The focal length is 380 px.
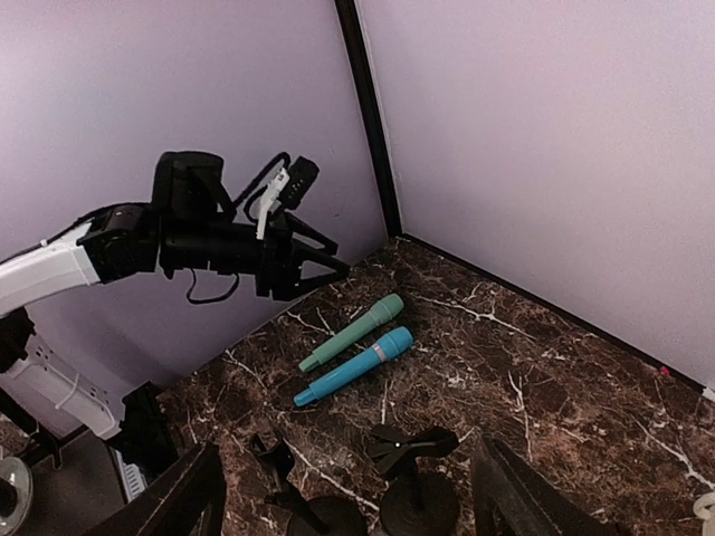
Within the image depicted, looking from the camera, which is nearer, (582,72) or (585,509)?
(585,509)

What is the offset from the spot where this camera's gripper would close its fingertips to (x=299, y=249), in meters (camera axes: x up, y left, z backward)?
(0.071, 0.047, -0.290)

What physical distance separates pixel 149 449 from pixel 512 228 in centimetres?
77.1

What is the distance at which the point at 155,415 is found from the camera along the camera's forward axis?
66.1cm

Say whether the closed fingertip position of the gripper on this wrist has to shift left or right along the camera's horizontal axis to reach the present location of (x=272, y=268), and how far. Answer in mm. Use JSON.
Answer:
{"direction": "left", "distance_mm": 76}

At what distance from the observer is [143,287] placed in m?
0.68

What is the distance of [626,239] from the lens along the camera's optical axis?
49.4cm

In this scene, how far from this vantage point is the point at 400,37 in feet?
2.13

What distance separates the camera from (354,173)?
89.7 cm

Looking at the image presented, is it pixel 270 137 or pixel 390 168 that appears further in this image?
pixel 390 168

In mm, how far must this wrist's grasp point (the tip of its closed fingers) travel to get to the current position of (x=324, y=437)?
536

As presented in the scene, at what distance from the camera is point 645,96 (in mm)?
360

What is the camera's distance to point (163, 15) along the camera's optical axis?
507 millimetres

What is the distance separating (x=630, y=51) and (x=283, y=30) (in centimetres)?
60.9

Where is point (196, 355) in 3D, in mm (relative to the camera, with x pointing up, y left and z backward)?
(-197, 343, -811)

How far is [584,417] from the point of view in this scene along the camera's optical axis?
48.7 centimetres

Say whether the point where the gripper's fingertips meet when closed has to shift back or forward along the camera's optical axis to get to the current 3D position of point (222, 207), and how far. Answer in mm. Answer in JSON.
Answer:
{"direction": "forward", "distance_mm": 292}

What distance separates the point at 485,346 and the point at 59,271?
0.66 metres

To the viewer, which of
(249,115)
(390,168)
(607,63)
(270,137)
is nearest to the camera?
(607,63)

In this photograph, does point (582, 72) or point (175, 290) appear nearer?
point (582, 72)

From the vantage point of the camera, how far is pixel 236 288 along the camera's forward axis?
2.681 ft

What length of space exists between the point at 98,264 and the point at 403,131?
0.67 metres

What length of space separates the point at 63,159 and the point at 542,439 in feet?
2.91

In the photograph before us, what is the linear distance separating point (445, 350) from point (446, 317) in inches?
3.20

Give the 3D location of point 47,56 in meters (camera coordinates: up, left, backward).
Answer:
(0.342, 0.481, -0.417)

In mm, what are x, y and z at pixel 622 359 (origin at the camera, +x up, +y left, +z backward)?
(-158, -484, -539)

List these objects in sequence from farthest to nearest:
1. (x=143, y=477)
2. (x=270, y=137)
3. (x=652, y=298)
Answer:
(x=270, y=137) > (x=143, y=477) > (x=652, y=298)
